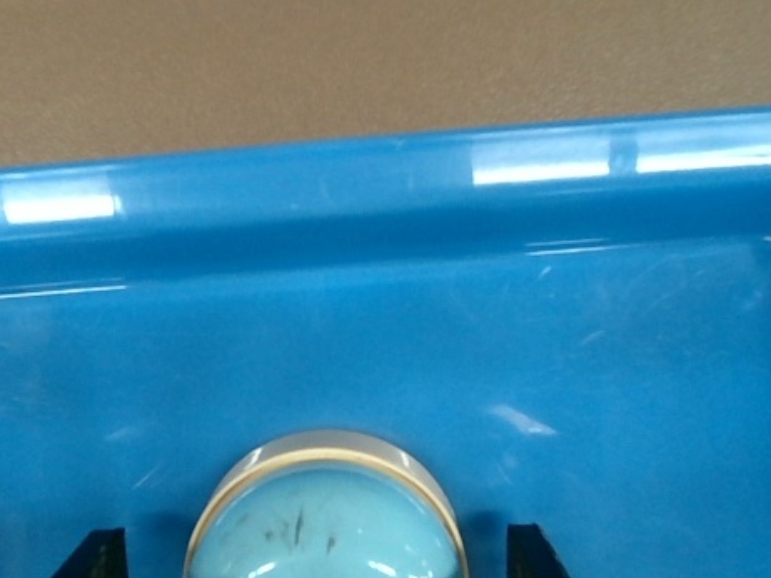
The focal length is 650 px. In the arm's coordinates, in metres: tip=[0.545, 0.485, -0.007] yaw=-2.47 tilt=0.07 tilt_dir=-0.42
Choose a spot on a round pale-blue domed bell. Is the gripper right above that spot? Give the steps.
Round pale-blue domed bell: at (329, 572)
Going straight down, the gripper lands at: (316, 538)
Error right in the image ≈ 0.006 m
Error up in the image ≈ 0.011 m, ignoring height (the point only appears below the landing spot because of the viewpoint)
Image right, in the arm's axes = (cos(yaw), sin(yaw)) = (cos(-2.47), sin(-2.47)) = (-0.783, -0.622)
Image up, in the arm's axes = (-sin(yaw), cos(yaw)) = (0.622, -0.783)
Move = error right * image right + error up * image up = 0.006 * (-0.783, -0.622) + 0.011 * (0.622, -0.783) = (0.002, -0.012) m
New position = tip + move = (0.545, 0.485) + (0.002, -0.012) = (0.547, 0.473) m
Distance to move = sqrt(0.002^2 + (-0.012)^2) = 0.012 m
Lined up (within 0.02 m)? 0.012 < 0.02, so yes
